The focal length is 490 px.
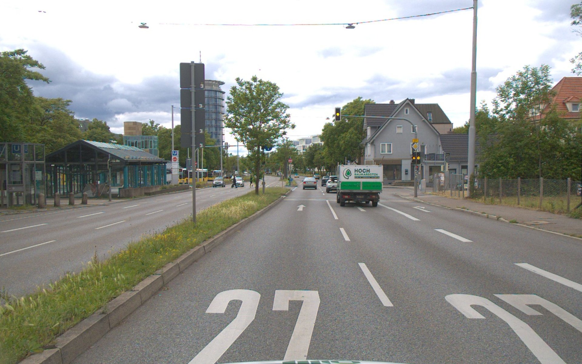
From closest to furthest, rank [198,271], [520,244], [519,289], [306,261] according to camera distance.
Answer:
[519,289] < [198,271] < [306,261] < [520,244]

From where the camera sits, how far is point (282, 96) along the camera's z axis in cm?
3139

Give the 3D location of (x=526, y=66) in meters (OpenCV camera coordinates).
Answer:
(13.54, -6.30, 28.72)

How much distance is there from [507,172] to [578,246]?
19065mm

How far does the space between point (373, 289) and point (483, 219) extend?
1270 cm

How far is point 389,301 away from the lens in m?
6.20

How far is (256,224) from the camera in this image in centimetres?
1582

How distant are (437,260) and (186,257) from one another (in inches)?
186

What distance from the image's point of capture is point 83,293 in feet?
18.5

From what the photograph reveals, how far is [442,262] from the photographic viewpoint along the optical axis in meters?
9.19

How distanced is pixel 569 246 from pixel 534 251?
1.51 m

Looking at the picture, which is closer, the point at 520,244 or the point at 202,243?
the point at 202,243

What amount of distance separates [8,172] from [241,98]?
14.3 meters

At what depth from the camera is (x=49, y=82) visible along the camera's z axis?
37256 mm

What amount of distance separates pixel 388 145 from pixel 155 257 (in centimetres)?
6611

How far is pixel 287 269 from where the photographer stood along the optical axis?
27.1 feet

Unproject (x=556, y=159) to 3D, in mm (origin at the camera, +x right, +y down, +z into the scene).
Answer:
(15357, -1087, 28824)

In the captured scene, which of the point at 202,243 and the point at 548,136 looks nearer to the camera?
the point at 202,243

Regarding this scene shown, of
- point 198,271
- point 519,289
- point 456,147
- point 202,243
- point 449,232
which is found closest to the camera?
point 519,289

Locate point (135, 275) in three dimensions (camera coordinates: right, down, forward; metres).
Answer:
(-2.10, 1.20, 6.42)

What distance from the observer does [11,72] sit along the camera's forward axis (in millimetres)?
29883

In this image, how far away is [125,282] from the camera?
5919 mm

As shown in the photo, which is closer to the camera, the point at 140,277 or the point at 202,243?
the point at 140,277
